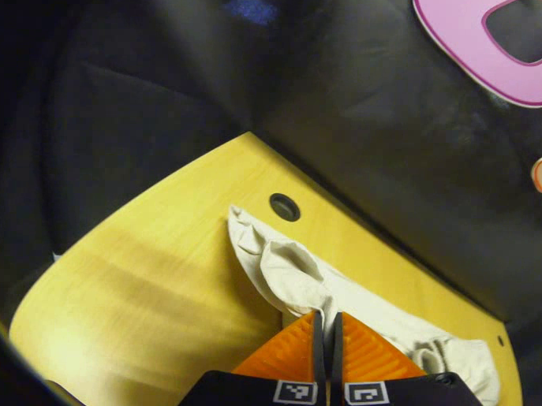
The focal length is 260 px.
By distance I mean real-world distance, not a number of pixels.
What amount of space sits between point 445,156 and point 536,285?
44.2 centimetres

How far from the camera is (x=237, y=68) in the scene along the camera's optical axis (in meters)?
0.339

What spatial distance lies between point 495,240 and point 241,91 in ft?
1.791

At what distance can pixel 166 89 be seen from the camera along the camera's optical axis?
349 millimetres

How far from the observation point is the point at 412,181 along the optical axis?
1.163 feet

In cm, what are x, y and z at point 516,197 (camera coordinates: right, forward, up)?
(40.6, 27.4, 1.2)

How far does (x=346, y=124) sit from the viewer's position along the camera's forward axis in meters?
0.356

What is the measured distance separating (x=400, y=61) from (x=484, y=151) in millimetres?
206

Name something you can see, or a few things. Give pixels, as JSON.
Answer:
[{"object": "trousers", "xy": [293, 274]}]

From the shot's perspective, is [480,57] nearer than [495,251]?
Yes

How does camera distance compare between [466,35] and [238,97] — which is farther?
[238,97]

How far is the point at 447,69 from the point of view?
23.6cm

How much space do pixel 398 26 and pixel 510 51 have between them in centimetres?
17.0

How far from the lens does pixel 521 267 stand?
1.012 feet

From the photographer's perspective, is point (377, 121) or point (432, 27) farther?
point (377, 121)

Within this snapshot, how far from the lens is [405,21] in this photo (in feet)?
0.709

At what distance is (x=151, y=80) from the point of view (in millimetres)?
328

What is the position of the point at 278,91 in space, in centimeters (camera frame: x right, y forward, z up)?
(0.4, 36.7, 20.0)
